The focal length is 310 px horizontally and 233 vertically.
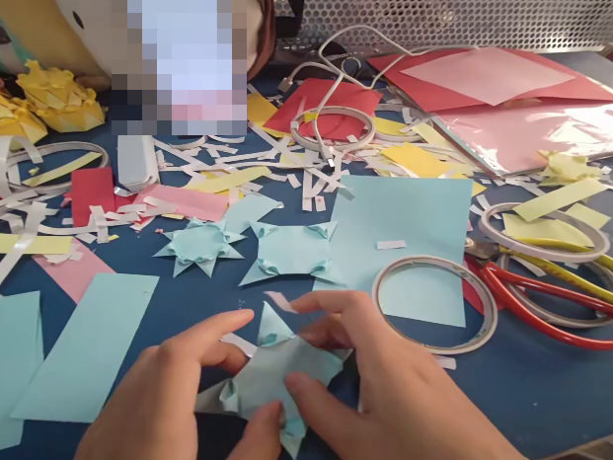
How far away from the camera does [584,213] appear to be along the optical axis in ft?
0.93

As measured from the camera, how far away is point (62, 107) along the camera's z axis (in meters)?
0.29

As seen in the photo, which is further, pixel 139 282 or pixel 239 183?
pixel 239 183

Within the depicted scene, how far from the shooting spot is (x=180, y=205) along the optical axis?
0.26 metres

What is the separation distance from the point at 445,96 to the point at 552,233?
0.25m

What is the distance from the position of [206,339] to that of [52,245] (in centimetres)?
19.1

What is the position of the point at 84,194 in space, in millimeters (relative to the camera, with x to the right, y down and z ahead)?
(-186, -40, 259)

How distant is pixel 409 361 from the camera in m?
0.12

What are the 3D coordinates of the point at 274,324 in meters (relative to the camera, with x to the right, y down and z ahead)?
(-0.017, 0.067, 0.165)

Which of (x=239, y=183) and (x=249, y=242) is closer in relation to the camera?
(x=249, y=242)

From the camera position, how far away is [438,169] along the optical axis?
308mm

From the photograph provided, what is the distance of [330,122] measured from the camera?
1.128ft

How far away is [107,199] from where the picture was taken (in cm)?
25.9

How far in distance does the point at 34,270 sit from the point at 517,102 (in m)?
0.54

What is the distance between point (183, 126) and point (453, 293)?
0.31 m

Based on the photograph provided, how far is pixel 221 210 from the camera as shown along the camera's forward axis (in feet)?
0.85

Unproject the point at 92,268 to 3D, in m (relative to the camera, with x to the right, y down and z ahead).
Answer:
(-0.153, 0.036, 0.222)

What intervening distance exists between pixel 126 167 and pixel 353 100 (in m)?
0.28

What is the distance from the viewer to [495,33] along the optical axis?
475 mm

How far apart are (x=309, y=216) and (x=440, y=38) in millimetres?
464
